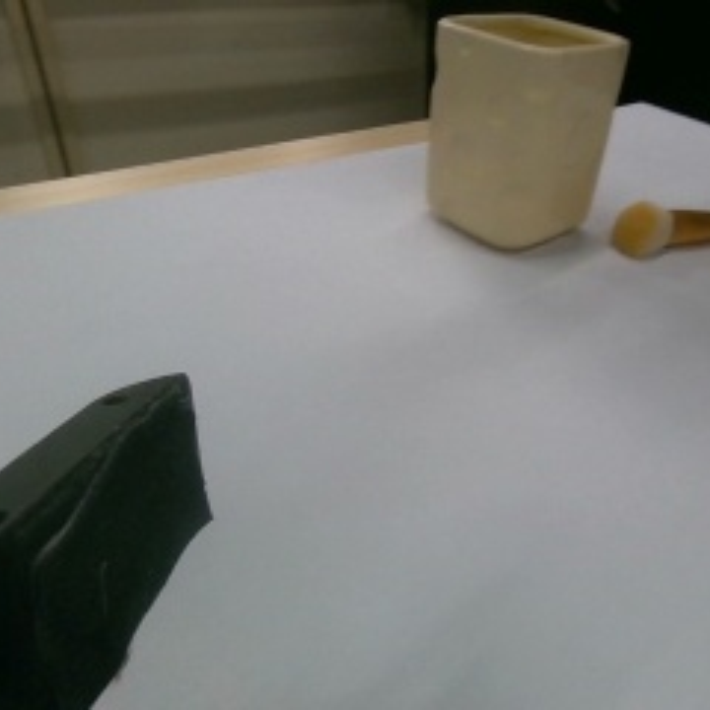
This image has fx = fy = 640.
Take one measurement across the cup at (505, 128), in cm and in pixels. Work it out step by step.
Real size ≈ 10.0 cm
Endpoints: (430, 111), (606, 152)
Size in pixels = √((606 - 430)² + (152 - 111)²) = 181 px
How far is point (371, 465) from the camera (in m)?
0.224
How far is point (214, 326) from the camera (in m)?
0.281
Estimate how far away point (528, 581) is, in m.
0.192
